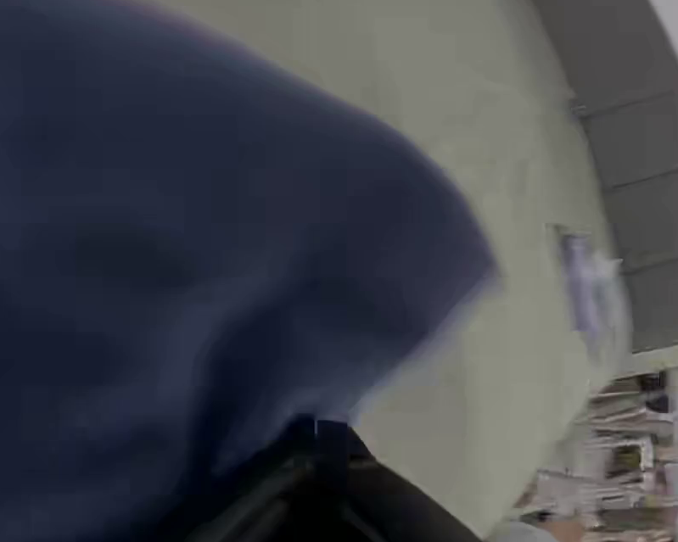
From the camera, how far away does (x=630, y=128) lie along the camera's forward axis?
0.818 metres

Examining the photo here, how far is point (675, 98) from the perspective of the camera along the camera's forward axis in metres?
0.765

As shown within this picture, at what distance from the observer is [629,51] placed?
0.814 metres

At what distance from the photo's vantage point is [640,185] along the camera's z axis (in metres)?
0.811

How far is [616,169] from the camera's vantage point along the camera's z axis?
2.736 ft

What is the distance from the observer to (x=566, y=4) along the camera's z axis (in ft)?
2.926

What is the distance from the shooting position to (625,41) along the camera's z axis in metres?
0.817
